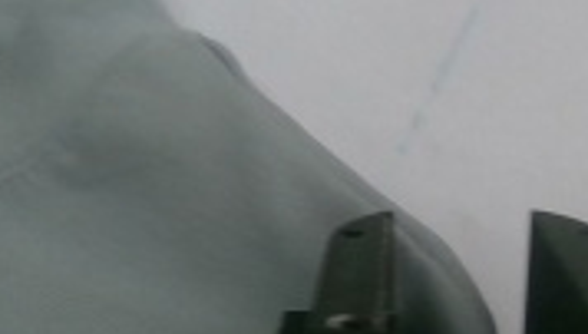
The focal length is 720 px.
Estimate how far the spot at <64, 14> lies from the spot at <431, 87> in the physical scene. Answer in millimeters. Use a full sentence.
The actual distance between the spot at <431, 87> and the spot at <64, 14> is close to 68 mm.

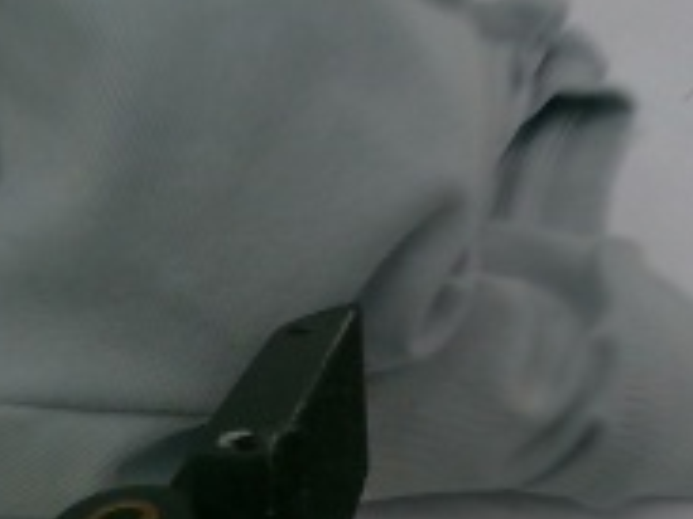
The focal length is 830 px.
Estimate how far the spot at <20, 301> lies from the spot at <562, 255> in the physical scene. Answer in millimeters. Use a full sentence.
The actual distance between the spot at <562, 255> and the spot at <20, 301> is close to 85 mm.

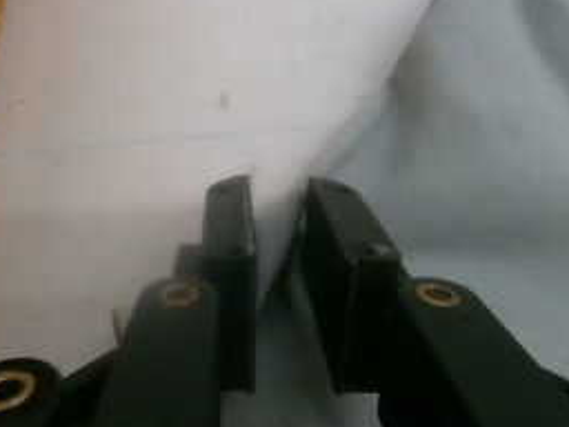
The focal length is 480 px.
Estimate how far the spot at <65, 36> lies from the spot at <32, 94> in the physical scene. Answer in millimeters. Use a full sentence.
The actual distance between the spot at <32, 94> and the spot at <65, 36> is close to 25 mm.

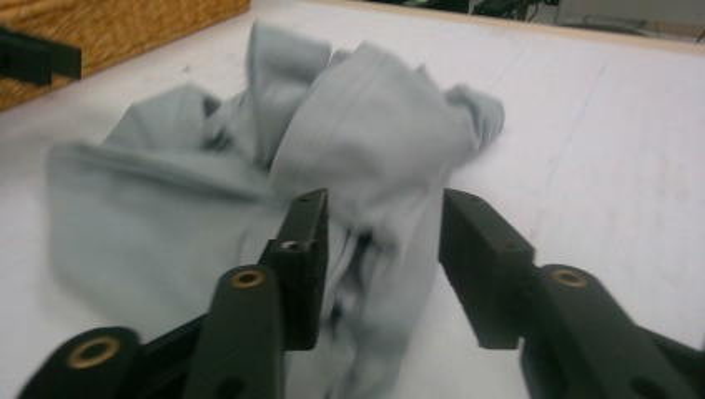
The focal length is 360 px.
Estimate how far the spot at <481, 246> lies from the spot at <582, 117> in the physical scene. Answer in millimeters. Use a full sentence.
The actual distance between the spot at <582, 117> and the spot at <481, 246> is close to 241 mm.

